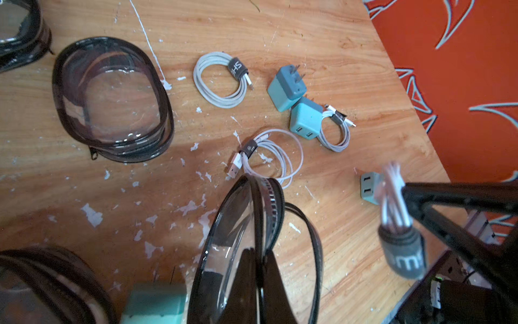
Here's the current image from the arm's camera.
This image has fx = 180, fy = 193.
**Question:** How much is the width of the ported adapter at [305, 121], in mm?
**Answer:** around 47 millimetres

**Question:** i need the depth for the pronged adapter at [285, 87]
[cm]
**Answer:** around 23.8 centimetres

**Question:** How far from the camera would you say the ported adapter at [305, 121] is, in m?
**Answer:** around 0.252 metres

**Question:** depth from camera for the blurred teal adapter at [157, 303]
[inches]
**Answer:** around 5.3 inches

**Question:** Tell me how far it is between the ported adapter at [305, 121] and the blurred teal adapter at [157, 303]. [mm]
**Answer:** around 234 millimetres

